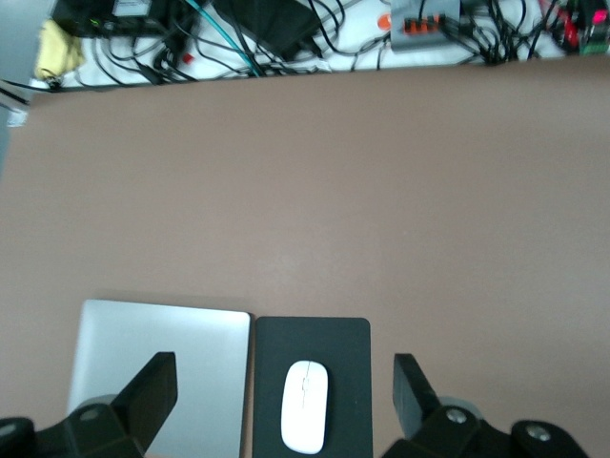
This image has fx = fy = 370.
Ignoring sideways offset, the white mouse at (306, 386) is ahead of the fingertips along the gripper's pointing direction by 29.5 centimeters.
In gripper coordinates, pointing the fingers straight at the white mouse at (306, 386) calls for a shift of 0.8 centimeters right and 16.1 centimeters down.
